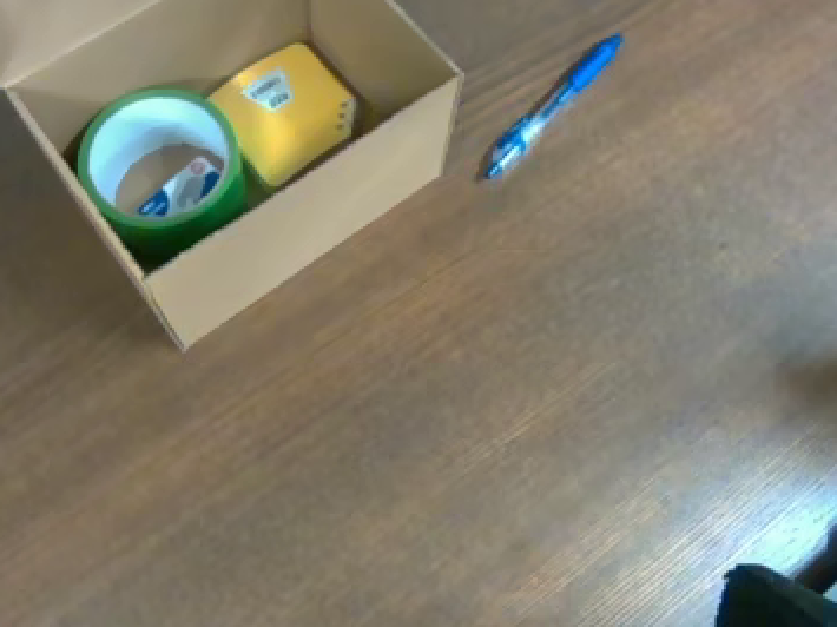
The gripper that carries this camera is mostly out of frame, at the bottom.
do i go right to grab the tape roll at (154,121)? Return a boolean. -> false
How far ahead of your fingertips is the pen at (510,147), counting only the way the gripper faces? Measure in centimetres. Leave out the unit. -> 40.9
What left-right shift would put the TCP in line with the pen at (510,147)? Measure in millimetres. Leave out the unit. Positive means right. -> 98
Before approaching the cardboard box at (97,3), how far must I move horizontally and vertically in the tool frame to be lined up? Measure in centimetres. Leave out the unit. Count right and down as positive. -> (-13.1, -5.4)
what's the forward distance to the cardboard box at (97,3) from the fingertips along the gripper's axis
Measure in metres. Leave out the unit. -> 0.357
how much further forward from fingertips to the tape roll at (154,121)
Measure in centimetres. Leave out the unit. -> 39.2
